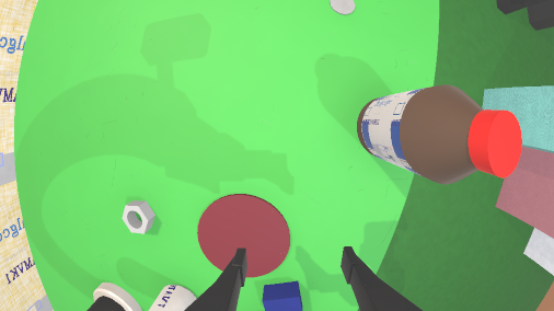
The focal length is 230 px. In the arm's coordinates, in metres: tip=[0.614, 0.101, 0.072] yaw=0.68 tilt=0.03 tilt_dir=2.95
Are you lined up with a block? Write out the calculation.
Block: at (283, 302)
Where the gripper would land: (290, 210)
Error right in the picture ≈ -0.008 m
Error up in the picture ≈ -0.095 m
Picture right, in the arm's axes = (cos(yaw), sin(yaw)) = (cos(0.68), sin(0.68)) = (0.778, 0.629)
Picture up, in the arm's axes = (-sin(yaw), cos(yaw)) = (-0.629, 0.778)
Move = error right × picture right + error up × picture up = -0.008 × (0.778, 0.629) + (-0.095) × (-0.629, 0.778) = (0.054, -0.079) m
Target = tip + move = (0.614, 0.101) + (0.054, -0.079) = (0.668, 0.022) m
Distance to move = √(0.054² + (-0.079)²) = 0.096 m
Lined up (within 0.02 m)? 0.096 ≥ 0.02, so no
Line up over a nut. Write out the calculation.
Nut: at (135, 220)
Where the gripper would land: (290, 210)
Error right in the picture ≈ -0.175 m
Error up in the picture ≈ -0.015 m
Picture right, in the arm's axes = (cos(yaw), sin(yaw)) = (cos(0.68), sin(0.68)) = (0.778, 0.629)
Picture up, in the arm's axes = (-sin(yaw), cos(yaw)) = (-0.629, 0.778)
Move = error right × picture right + error up × picture up = -0.175 × (0.778, 0.629) + (-0.015) × (-0.629, 0.778) = (-0.127, -0.122) m
Target = tip + move = (0.614, 0.101) + (-0.127, -0.122) = (0.487, -0.021) m
Distance to move = √((-0.127)² + (-0.122)²) = 0.176 m
Already lined up (within 0.02 m)? 0.176 ≥ 0.02, so no
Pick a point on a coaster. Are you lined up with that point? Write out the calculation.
Coaster: at (246, 230)
Where the gripper would land: (290, 210)
Error right in the picture ≈ -0.044 m
Error up in the picture ≈ -0.021 m
Picture right, in the arm's axes = (cos(yaw), sin(yaw)) = (cos(0.68), sin(0.68)) = (0.778, 0.629)
Picture up, in the arm's axes = (-sin(yaw), cos(yaw)) = (-0.629, 0.778)
Move = error right × picture right + error up × picture up = -0.044 × (0.778, 0.629) + (-0.021) × (-0.629, 0.778) = (-0.021, -0.044) m
Target = tip + move = (0.614, 0.101) + (-0.021, -0.044) = (0.593, 0.057) m
Distance to move = √((-0.021)² + (-0.044)²) = 0.049 m
Lined up (within 0.02 m)? 0.049 ≥ 0.02, so no
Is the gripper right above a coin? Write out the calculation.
Coin: at (342, 3)
Where the gripper would land: (290, 210)
Error right in the picture ≈ 0.050 m
Error up in the picture ≈ 0.205 m
Picture right, in the arm's axes = (cos(yaw), sin(yaw)) = (cos(0.68), sin(0.68)) = (0.778, 0.629)
Picture up, in the arm's axes = (-sin(yaw), cos(yaw)) = (-0.629, 0.778)
Move = error right × picture right + error up × picture up = 0.050 × (0.778, 0.629) + 0.205 × (-0.629, 0.778) = (-0.090, 0.191) m
Target = tip + move = (0.614, 0.101) + (-0.090, 0.191) = (0.524, 0.292) m
Distance to move = √((-0.090)² + 0.191²) = 0.211 m
Lined up (within 0.02 m)? 0.211 ≥ 0.02, so no
